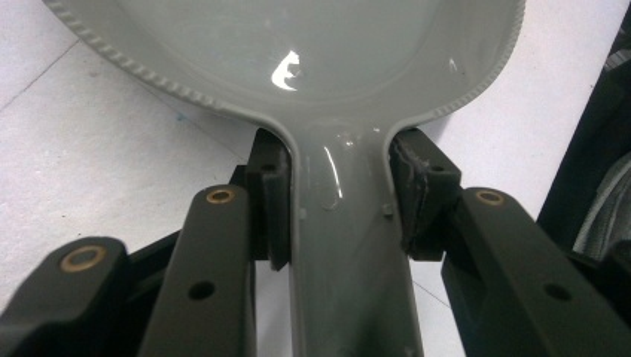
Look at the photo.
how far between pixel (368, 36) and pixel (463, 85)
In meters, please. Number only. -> 0.044
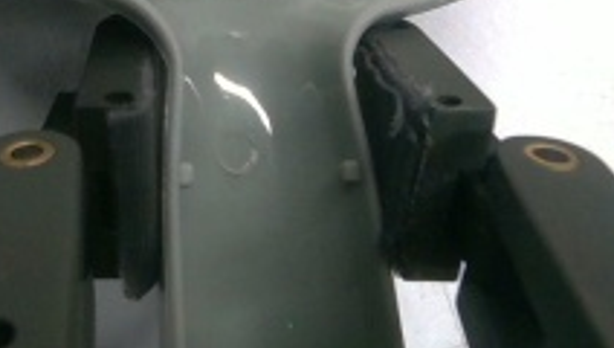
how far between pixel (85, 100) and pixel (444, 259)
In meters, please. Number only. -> 0.053
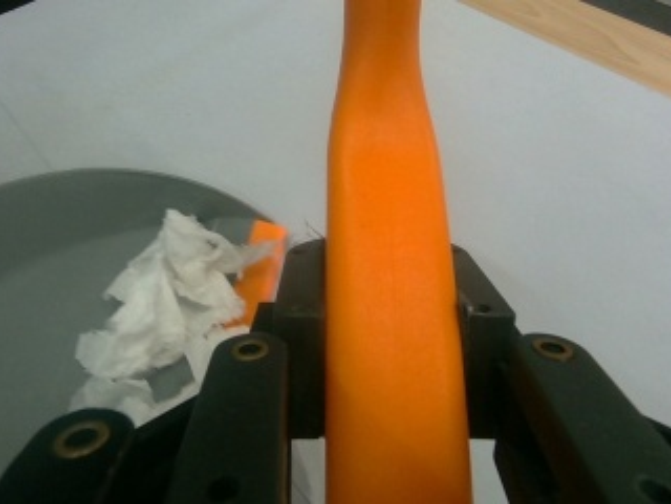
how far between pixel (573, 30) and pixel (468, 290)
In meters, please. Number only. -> 0.346
